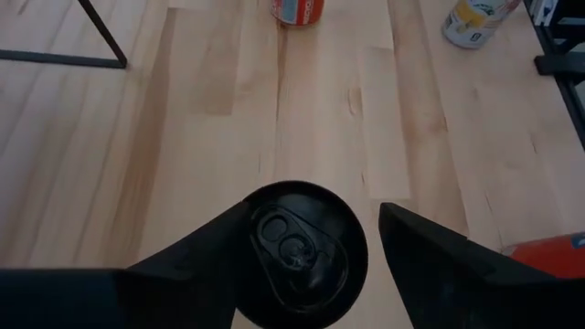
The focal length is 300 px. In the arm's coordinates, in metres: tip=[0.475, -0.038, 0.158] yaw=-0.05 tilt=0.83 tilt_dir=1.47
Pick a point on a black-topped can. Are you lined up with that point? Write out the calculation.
Black-topped can: pixel (297, 251)
Where the gripper would land if it went straight down: (320, 221)
Error right in the picture ~ -0.009 m
Error up in the picture ~ -0.011 m
Picture right, in the arm's axes = (cos(yaw), sin(yaw)) = (cos(-0.05), sin(-0.05)) = (0.999, -0.050)
Picture up, in the arm's axes = (-sin(yaw), cos(yaw)) = (0.050, 0.999)
Move = error right * picture right + error up * picture up = -0.009 * (0.999, -0.050) + (-0.011) * (0.050, 0.999) = (-0.010, -0.011) m
Target = tip + move = (0.475, -0.038) + (-0.010, -0.011) = (0.465, -0.049) m
Length of the move = sqrt((-0.010)**2 + (-0.011)**2) = 0.015 m
Lined up (within 0.02 m)? 0.015 < 0.02, so yes
